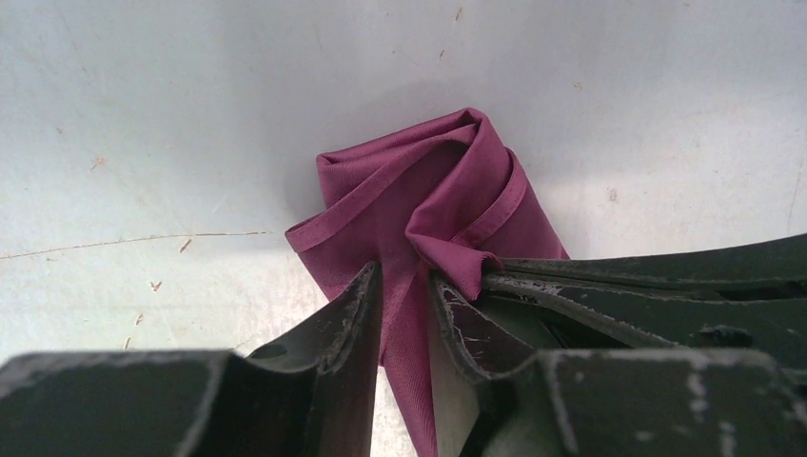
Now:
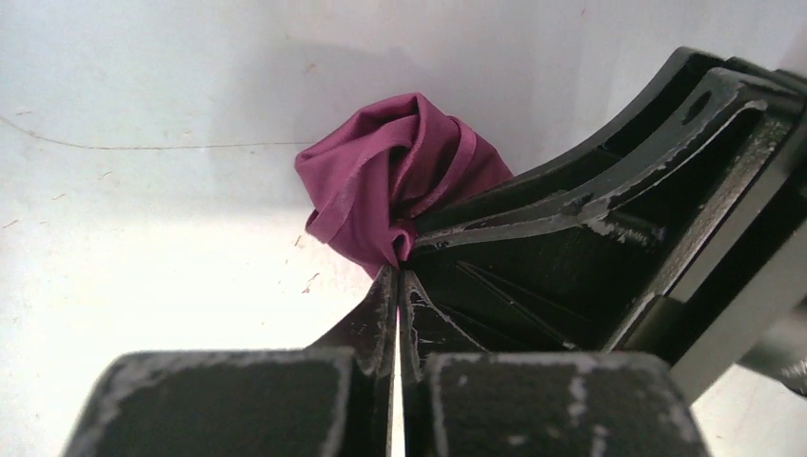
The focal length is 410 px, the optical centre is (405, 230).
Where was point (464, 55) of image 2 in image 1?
[291, 124]
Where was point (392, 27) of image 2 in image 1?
[191, 103]
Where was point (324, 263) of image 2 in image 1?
hidden
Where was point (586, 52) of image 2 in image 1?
[453, 100]
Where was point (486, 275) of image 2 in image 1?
moved
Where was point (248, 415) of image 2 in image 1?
on the gripper
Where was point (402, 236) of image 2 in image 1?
moved
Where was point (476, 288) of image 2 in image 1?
moved
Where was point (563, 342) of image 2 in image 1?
moved
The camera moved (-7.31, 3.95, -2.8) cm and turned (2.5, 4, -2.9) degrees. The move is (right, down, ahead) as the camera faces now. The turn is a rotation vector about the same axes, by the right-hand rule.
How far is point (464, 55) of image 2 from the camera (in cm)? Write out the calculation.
Same point in image 1: (291, 124)
Lens distortion: small
Corrected for the turn = (291, 124) rotated by (-2.5, -4, 2.9) degrees = (266, 134)
Parallax in x = 266 - 464 = -198 px
Pixels from centre = 266 - 405 = -139 px
Depth = (focal length · move right - pixels from centre · move ahead) / parallax = (410 · (-7.31) - (-139) · (-2.8)) / (-198) = (-2997.1 - 389.2) / (-198) = -3386.3 / (-198) = 17.1 cm
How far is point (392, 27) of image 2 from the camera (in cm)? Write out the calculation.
Same point in image 1: (191, 103)
Lens distortion: small
Corrected for the turn = (191, 103) rotated by (-2.5, -4, 2.9) degrees = (163, 106)
Parallax in x = 163 - 392 = -229 px
Pixels from centre = 163 - 405 = -242 px
Depth = (focal length · move right - pixels from centre · move ahead) / parallax = (410 · (-7.31) - (-242) · (-2.8)) / (-229) = (-2997.1 - 677.6) / (-229) = -3674.7 / (-229) = 16.0 cm
